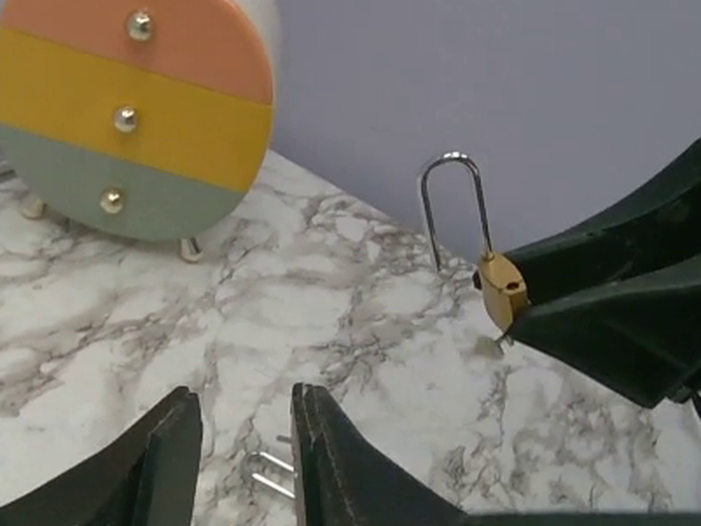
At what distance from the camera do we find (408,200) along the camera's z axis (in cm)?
89.7

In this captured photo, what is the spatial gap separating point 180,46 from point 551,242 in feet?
1.12

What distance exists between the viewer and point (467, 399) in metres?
0.62

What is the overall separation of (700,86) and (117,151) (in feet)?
1.86

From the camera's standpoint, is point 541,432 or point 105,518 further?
point 541,432

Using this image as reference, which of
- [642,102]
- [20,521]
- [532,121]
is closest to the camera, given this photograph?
[20,521]

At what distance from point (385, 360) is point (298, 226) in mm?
212

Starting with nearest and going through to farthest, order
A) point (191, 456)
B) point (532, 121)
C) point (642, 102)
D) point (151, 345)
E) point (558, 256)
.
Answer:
point (191, 456)
point (558, 256)
point (151, 345)
point (642, 102)
point (532, 121)

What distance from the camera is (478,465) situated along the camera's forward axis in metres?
0.56

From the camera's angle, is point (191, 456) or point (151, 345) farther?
point (151, 345)

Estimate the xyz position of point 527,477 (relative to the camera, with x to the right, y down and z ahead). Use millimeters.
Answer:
(145, 178, 570)

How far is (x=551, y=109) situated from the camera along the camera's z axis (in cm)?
78.9

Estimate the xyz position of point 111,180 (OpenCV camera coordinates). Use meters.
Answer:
(-0.206, -0.071, 0.579)

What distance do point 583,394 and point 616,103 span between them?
306 mm

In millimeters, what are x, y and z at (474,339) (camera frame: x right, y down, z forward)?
(124, 79, 706)

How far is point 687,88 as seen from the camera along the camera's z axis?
73.0 cm

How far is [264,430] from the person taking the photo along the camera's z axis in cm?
50.8

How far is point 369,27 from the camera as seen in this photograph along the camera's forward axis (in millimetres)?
840

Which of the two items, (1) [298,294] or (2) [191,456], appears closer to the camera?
(2) [191,456]

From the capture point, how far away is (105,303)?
55.8 cm

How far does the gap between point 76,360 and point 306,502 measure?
0.44 metres

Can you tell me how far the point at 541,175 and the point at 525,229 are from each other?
0.07m

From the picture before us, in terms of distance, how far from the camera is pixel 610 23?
738 millimetres
